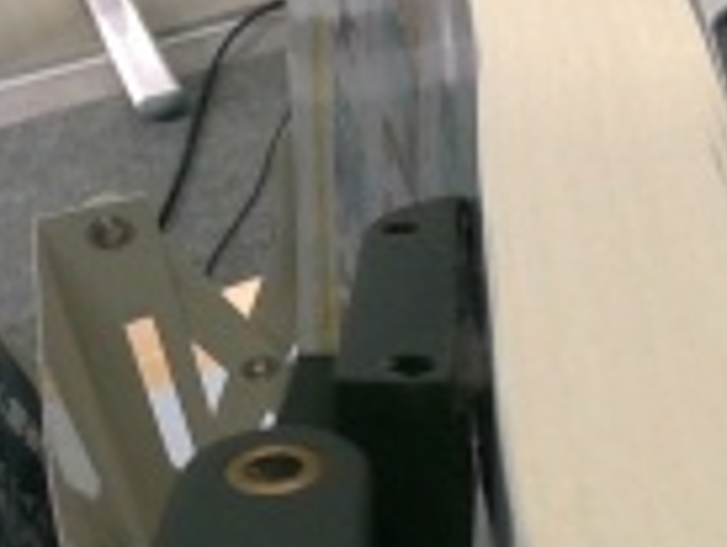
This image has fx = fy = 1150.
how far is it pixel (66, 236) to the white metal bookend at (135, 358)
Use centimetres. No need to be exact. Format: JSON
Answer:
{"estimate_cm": 4}
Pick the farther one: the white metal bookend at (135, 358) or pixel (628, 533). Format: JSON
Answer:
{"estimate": "white metal bookend at (135, 358)"}
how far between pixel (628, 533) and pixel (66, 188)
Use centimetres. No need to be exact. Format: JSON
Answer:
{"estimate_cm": 155}
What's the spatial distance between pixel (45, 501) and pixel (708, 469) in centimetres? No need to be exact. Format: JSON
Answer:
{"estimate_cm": 23}
